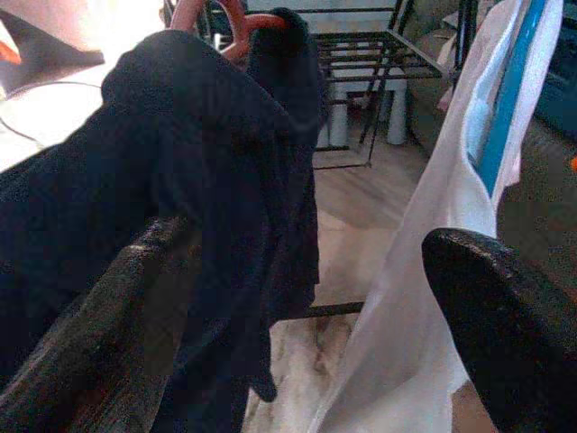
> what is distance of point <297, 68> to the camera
Roughly 20.9 cm.
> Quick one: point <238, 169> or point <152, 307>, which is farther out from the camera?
Point <238, 169>.
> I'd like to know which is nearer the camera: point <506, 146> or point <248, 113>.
Point <248, 113>.
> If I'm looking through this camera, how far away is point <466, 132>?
Roughly 18.6 cm.
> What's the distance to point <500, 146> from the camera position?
Roughly 18.2 cm.
